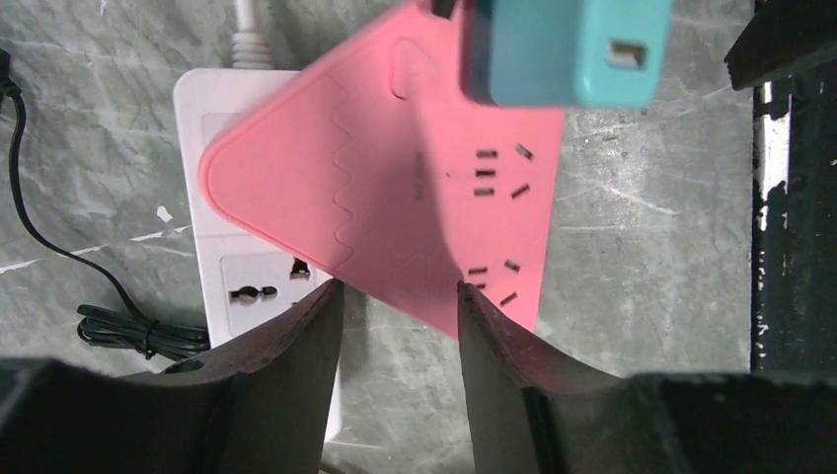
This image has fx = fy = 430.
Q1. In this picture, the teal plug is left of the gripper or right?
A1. Right.

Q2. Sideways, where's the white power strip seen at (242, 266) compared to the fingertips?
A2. Left by 6 cm.

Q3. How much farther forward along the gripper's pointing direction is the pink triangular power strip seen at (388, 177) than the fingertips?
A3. 2 cm.

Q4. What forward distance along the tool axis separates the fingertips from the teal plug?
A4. 1 cm.

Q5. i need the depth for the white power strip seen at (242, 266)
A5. 16 cm.

